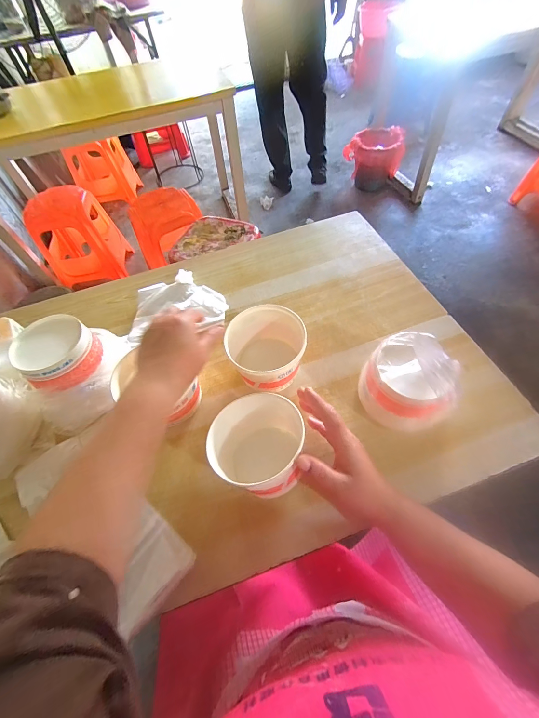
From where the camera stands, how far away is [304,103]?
166.9 centimetres

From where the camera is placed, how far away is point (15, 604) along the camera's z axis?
0.196 metres

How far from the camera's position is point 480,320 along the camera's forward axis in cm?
144.1

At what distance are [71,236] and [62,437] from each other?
1.666 meters

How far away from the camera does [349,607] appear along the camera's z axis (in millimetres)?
480

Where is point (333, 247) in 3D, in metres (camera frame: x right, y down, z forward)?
(0.136, -0.236, 0.651)

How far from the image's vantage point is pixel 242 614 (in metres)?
0.480

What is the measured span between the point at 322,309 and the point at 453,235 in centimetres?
154.7

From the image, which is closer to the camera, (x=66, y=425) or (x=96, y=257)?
(x=66, y=425)

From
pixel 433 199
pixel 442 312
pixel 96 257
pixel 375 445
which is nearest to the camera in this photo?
pixel 375 445

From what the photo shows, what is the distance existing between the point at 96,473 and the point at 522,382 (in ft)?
5.375

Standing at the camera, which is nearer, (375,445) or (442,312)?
(375,445)

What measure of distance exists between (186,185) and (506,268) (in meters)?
2.159

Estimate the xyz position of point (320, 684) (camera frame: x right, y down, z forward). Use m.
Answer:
(0.041, 0.258, 0.244)

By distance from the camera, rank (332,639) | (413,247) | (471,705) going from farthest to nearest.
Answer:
(413,247) > (332,639) > (471,705)

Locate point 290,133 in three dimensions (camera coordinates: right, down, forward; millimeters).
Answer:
(156, -1675, 2285)

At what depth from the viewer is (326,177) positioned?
6.298ft

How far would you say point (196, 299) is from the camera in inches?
23.01

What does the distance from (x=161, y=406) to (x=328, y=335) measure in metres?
0.323

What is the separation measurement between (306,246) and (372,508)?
0.519 metres

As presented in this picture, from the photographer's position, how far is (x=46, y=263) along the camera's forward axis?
158.0 cm

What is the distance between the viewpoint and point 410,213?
1849 mm
